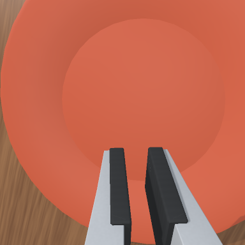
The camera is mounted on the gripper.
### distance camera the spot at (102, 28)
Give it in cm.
15.4 cm

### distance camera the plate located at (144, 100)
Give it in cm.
15.9 cm

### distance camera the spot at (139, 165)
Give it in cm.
17.1 cm

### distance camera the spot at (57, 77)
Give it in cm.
16.6 cm

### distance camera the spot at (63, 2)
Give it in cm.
14.7 cm

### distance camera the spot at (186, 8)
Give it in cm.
13.8 cm

